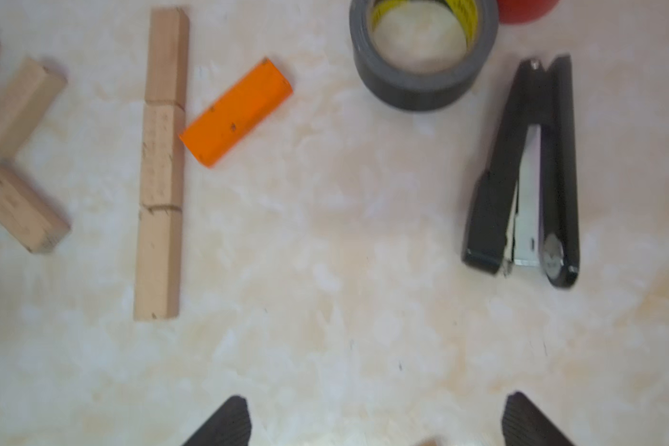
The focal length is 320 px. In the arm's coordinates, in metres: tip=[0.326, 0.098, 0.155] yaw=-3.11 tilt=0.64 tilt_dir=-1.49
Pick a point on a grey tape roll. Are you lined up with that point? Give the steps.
Grey tape roll: pixel (422, 27)
Going straight down, the gripper lands at: (379, 340)
Gap right in the picture ≈ 0.036 m
Gap up in the picture ≈ 0.233 m
Picture right, in the arm's axes = (cos(yaw), sin(yaw)) = (cos(-3.11), sin(-3.11)) = (-1.000, -0.032)
Picture up, in the arm's axes = (-sin(yaw), cos(yaw)) = (0.032, -1.000)
Move = gap right × picture right + gap up × picture up = 0.036 × (-1.000, -0.032) + 0.233 × (0.032, -1.000) = (-0.029, -0.234) m
New position = tip + move = (0.326, 0.098) + (-0.029, -0.234) = (0.297, -0.136) m
Distance to move = √((-0.029)² + (-0.234)²) = 0.236 m
Lined up (within 0.02 m)? 0.236 ≥ 0.02, so no
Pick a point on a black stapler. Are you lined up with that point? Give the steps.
Black stapler: pixel (524, 176)
Going straight down, the gripper lands at: (379, 340)
Gap right in the picture ≈ 0.102 m
Gap up in the picture ≈ 0.107 m
Picture right, in the arm's axes = (cos(yaw), sin(yaw)) = (cos(-3.11), sin(-3.11)) = (-1.000, -0.032)
Picture up, in the arm's axes = (-sin(yaw), cos(yaw)) = (0.032, -1.000)
Move = gap right × picture right + gap up × picture up = 0.102 × (-1.000, -0.032) + 0.107 × (0.032, -1.000) = (-0.099, -0.110) m
New position = tip + move = (0.326, 0.098) + (-0.099, -0.110) = (0.227, -0.012) m
Distance to move = √((-0.099)² + (-0.110)²) = 0.148 m
Lined up (within 0.02 m)? 0.148 ≥ 0.02, so no
